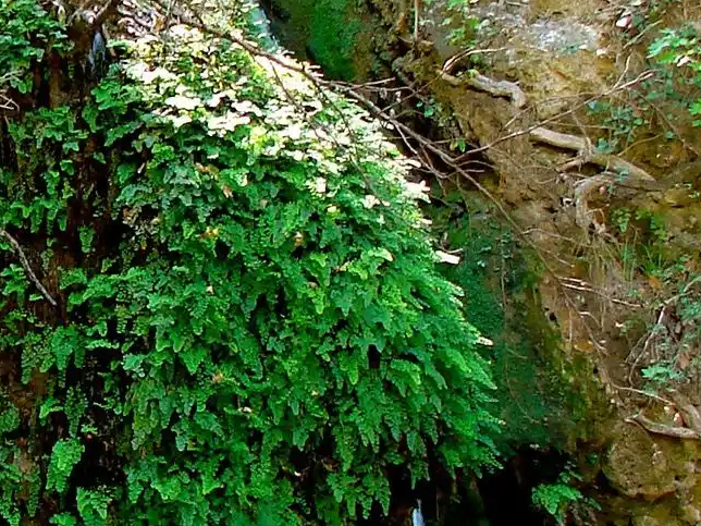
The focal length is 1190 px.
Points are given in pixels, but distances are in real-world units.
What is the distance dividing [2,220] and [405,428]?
2753 millimetres

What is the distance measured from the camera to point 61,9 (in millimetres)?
7636

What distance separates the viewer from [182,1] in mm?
7911

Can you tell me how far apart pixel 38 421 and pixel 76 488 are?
20.1 inches

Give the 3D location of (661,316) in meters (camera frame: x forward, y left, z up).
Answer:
(9.87, -2.31, -0.43)

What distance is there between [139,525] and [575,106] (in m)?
5.45

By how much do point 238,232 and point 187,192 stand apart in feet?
1.28

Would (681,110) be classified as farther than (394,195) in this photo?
Yes

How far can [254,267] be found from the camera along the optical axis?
22.8ft

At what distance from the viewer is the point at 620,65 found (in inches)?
408

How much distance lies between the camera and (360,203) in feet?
23.9

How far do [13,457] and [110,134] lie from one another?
2.05 metres

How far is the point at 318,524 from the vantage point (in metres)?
7.35

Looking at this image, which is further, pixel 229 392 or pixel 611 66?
pixel 611 66

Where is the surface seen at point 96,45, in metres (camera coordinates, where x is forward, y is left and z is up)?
(7.72, 1.66, 1.43)

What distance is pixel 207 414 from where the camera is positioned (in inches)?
266

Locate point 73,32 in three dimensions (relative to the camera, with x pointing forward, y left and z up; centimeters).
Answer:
(762, 179, 150)

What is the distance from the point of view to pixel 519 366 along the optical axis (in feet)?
32.4

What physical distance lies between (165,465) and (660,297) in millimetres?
4883

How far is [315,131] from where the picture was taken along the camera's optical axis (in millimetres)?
7542

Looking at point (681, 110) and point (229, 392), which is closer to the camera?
point (229, 392)
